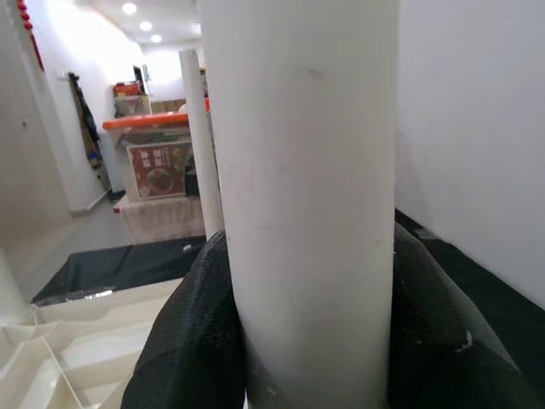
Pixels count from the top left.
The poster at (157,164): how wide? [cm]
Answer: 17.7 centimeters
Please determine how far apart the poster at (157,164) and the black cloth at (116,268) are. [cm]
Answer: 50.3 centimeters
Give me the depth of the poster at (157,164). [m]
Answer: 1.206 meters
